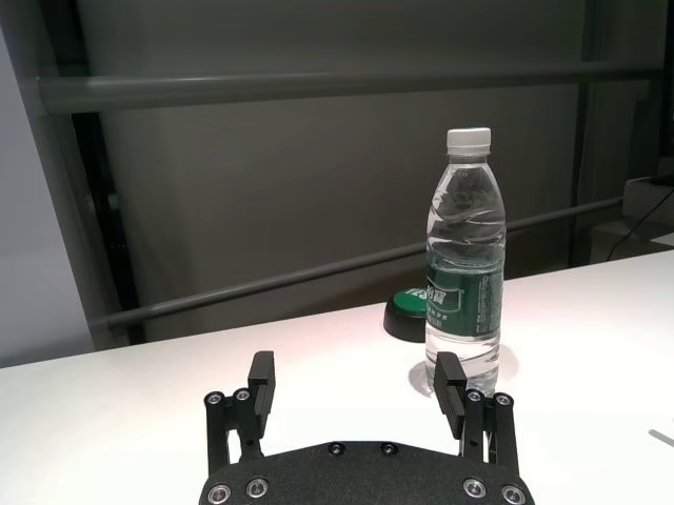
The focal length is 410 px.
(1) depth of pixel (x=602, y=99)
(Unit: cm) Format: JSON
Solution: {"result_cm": 129.2}
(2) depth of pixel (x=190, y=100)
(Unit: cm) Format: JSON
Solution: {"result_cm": 62.5}
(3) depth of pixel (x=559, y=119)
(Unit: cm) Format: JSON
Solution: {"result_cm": 124.0}
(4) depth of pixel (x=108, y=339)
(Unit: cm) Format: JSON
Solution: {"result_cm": 63.1}
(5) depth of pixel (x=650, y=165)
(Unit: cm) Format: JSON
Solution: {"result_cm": 115.8}
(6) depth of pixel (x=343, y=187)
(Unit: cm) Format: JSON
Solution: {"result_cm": 100.1}
